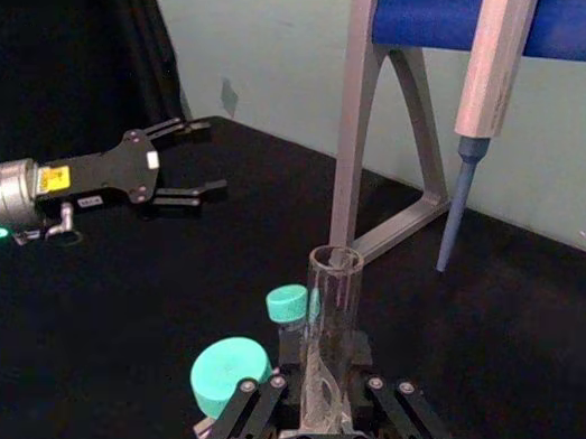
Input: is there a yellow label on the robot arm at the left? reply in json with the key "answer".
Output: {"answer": "yes"}
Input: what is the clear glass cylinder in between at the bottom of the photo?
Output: the clear glass cylinder is between the jaws of the gripper at the bottom.
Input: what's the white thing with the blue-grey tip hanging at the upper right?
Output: a pipette
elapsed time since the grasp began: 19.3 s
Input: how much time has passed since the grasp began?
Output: 19.3 seconds have passed since the grasp began.
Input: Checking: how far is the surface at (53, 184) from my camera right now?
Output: 0.355 metres
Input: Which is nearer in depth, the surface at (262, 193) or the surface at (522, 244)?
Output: the surface at (522, 244)
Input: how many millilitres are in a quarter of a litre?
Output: 250 millilitres
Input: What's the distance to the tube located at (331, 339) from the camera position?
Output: 0.137 metres
